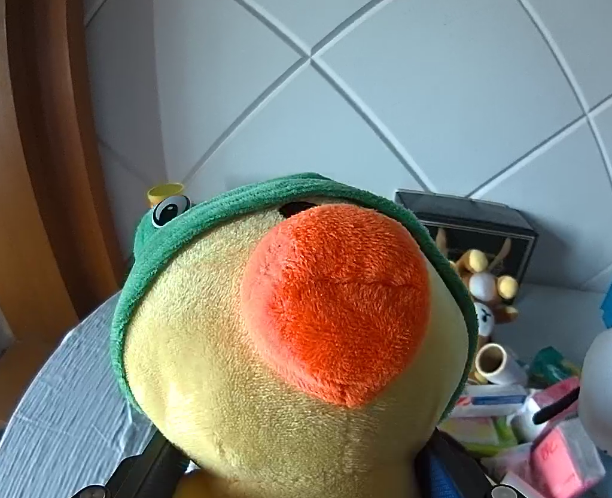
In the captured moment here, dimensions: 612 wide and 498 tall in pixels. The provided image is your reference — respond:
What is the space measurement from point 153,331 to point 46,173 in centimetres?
75.7

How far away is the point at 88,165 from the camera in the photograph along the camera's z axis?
2.071 feet

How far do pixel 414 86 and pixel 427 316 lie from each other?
66.7 centimetres

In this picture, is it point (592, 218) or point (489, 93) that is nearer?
point (489, 93)

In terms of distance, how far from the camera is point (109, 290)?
768 mm

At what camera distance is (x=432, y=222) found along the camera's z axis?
62.7cm

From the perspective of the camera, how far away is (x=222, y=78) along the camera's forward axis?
643mm

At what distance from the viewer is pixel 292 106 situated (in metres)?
0.668

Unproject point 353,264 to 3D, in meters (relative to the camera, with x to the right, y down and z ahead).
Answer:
(0.009, 0.003, 0.072)

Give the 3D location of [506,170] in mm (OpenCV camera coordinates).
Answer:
(417, -183, 689)

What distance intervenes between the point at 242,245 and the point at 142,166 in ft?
2.478

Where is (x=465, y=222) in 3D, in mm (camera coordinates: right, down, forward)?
(287, -57, 626)

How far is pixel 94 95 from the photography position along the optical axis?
0.648m

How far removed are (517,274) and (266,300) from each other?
734 mm

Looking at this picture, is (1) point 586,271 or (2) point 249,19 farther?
(1) point 586,271

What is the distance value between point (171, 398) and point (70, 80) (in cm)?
70.7

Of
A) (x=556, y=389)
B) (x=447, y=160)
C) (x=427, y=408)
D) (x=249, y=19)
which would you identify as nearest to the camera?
(x=427, y=408)

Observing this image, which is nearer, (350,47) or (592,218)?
(350,47)

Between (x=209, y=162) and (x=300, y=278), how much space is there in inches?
28.05

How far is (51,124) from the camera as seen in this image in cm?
57.2

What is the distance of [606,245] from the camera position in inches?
28.79

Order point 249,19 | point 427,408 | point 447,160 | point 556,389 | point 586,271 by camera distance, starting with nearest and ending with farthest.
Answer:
point 427,408
point 556,389
point 249,19
point 447,160
point 586,271

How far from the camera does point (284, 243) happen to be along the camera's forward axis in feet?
0.247
